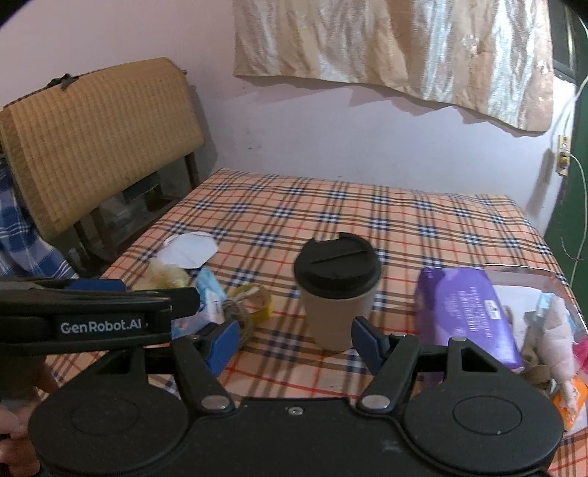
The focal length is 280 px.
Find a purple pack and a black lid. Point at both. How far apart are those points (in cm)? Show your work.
Purple pack: pixel (456, 302), depth: about 25.5 cm
Black lid: pixel (337, 269), depth: about 23.9 cm
Gap across the image: about 14.0 cm
Depth gap = 25.5 - 23.9 = 1.6 cm
Straight-line distance = sqrt(gap across the image^2 + depth gap^2) = sqrt(14.0^2 + 1.6^2) = 14.1 cm
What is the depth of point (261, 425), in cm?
5.0
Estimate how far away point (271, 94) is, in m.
0.97
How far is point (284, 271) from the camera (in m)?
0.42
